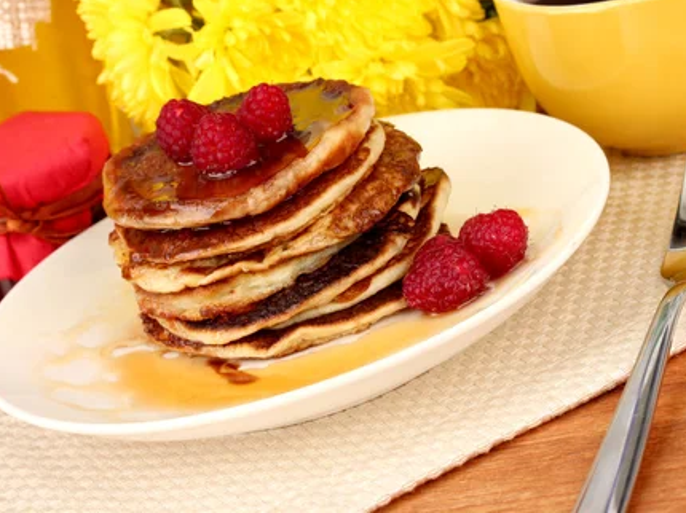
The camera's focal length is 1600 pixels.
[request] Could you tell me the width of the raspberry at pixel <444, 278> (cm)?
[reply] approximately 2.5 cm
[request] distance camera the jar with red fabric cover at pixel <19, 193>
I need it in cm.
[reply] approximately 58.3 cm
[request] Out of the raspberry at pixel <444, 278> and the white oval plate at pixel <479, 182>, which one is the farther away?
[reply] the white oval plate
